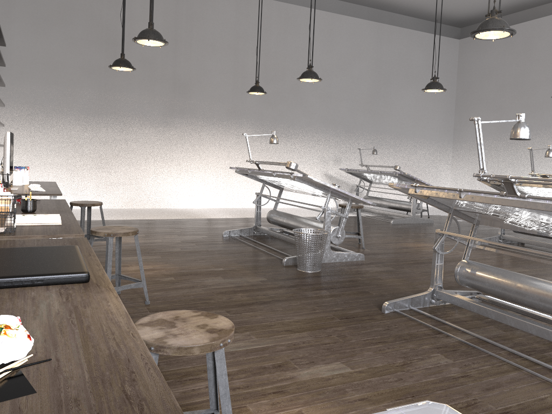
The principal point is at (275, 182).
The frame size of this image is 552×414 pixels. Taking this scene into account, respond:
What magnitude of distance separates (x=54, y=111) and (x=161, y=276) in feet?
17.9

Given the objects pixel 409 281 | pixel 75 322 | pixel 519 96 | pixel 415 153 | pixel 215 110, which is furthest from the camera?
pixel 415 153

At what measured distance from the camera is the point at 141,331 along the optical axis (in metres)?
1.42

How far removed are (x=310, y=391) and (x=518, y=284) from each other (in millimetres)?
1704

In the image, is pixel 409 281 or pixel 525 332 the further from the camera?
pixel 409 281

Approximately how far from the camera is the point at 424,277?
450 cm

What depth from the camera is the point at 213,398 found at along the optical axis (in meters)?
1.68

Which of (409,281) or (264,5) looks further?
(264,5)

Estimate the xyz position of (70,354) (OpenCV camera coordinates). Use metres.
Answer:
(-0.39, 0.33, 0.90)

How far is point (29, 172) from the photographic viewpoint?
8151mm

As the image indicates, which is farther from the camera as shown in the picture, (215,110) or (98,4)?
(215,110)

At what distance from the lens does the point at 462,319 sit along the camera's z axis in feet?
10.8

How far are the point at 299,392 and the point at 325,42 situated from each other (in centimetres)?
942

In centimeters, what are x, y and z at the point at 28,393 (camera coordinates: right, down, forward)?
(-39, 33, 75)

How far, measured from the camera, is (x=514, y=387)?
2.31 meters

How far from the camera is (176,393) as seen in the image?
6.89ft

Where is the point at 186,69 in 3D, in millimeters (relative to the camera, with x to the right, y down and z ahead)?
(-1737, -2172, 9238)

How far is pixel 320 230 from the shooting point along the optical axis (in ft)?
17.1

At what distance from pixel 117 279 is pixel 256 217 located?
3.11 m

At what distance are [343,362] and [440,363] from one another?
0.52 m

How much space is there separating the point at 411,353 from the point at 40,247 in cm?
199

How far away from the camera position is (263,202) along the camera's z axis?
1017 centimetres

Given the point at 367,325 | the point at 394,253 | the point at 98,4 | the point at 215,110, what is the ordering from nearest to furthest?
1. the point at 367,325
2. the point at 394,253
3. the point at 98,4
4. the point at 215,110
